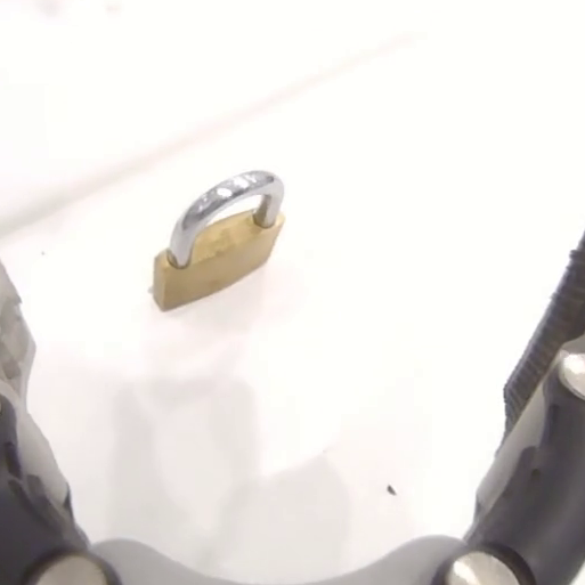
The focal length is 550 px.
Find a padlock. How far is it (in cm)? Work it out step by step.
Position in the image: (219, 251)
Opposite edges: (152, 278), (282, 198)
Size in the image = √((282 − 152)² + (278 − 198)²) = 153 px
True size ≈ 5.0 cm
Depth = focal length × true size / size in the image = 550 × 5.0 / 153 = 18.0 cm
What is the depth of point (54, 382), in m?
0.175
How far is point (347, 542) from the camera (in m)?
0.172
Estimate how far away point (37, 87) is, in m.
0.221
